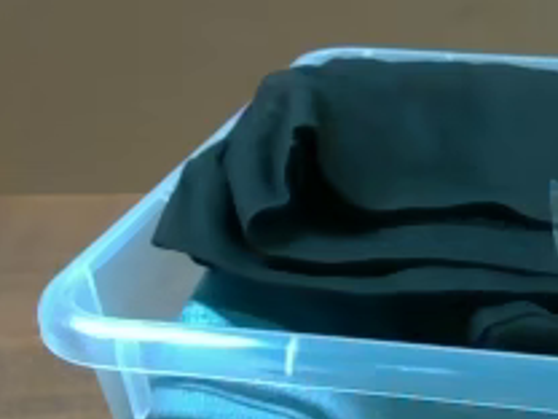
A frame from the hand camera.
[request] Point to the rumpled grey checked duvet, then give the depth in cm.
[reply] Not found
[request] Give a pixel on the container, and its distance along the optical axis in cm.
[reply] 122,329, 22.2 cm
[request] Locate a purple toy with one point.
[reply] Not in this picture
